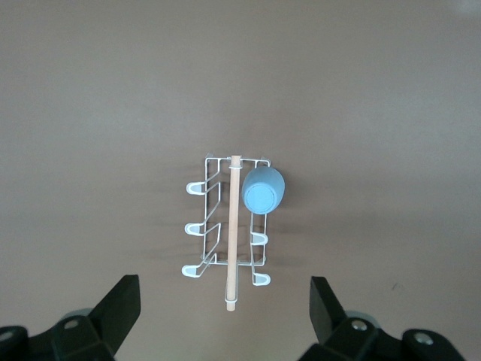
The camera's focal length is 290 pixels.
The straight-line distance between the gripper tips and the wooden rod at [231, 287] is 32 centimeters.
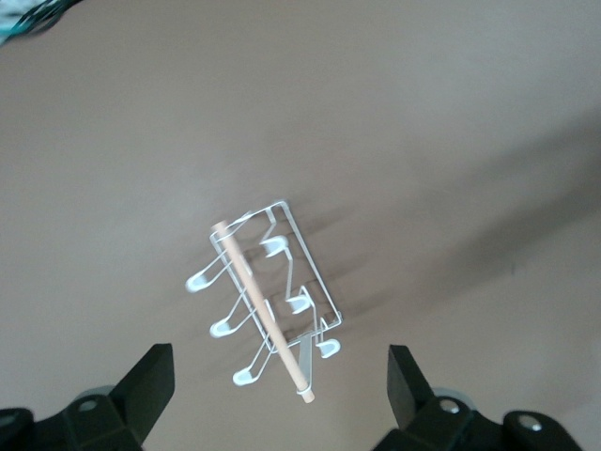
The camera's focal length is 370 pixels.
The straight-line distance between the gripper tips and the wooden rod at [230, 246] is 27 centimeters.
